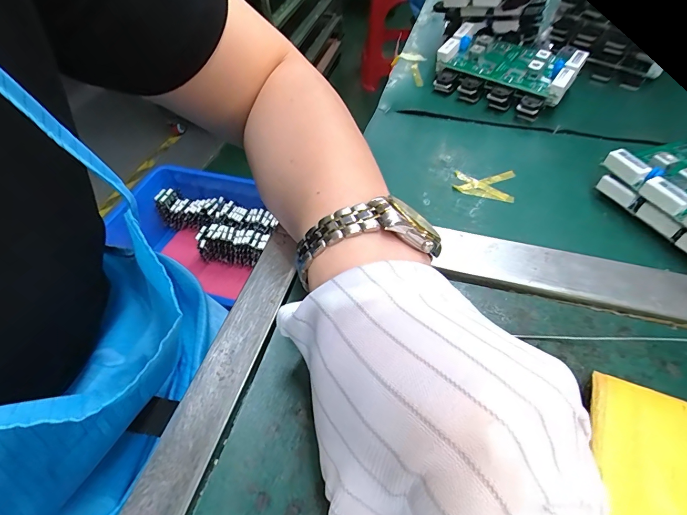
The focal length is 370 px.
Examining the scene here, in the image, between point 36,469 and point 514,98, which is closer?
point 36,469

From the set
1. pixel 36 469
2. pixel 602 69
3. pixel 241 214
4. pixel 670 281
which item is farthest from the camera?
pixel 241 214

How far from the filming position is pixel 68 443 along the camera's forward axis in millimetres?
186

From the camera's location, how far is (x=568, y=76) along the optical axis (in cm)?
29.2

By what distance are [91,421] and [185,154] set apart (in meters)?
1.631

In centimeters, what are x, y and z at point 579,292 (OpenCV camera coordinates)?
(12.4, 1.9, 19.6)

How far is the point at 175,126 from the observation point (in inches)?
64.31

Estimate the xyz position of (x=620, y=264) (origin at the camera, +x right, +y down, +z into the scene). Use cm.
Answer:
(15.2, 0.4, 20.5)

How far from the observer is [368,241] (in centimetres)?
14.5

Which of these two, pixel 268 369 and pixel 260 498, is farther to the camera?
pixel 268 369

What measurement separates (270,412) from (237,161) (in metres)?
1.544

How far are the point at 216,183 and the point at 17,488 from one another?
1.138 m

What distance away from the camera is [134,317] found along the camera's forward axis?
0.974 ft

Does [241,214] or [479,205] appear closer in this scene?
[479,205]

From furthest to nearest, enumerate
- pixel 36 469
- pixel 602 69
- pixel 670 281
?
pixel 602 69 > pixel 670 281 > pixel 36 469

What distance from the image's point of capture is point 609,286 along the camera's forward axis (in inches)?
7.76

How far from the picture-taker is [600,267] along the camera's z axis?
0.667 ft

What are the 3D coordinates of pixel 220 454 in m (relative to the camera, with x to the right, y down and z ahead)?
(-0.053, 0.085, 0.162)

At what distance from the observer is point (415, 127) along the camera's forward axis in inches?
11.77

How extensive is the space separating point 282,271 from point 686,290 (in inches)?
8.50

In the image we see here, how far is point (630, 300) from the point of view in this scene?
19.3 centimetres

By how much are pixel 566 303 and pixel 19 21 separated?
0.933ft

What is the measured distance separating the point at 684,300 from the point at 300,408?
202 mm
